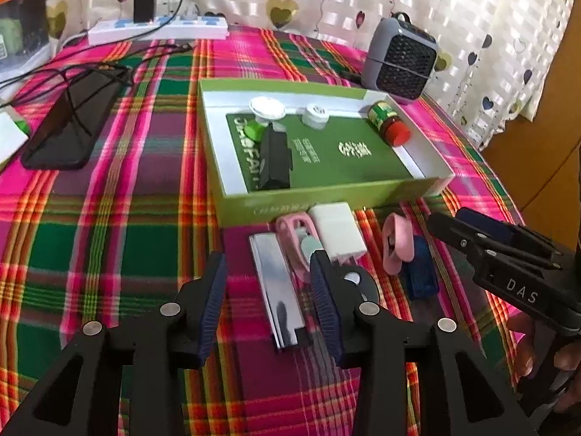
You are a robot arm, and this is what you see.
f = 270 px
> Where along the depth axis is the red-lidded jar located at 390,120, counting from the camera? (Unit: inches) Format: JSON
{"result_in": 11.0}
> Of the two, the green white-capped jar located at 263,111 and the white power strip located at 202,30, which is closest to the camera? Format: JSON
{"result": "green white-capped jar"}
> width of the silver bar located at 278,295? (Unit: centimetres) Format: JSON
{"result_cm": 2.0}
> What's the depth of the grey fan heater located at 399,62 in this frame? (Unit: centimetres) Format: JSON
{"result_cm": 32.8}
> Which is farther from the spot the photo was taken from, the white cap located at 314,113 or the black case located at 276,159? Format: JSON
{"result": "white cap"}
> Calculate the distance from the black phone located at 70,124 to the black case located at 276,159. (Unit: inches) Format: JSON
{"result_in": 7.8}
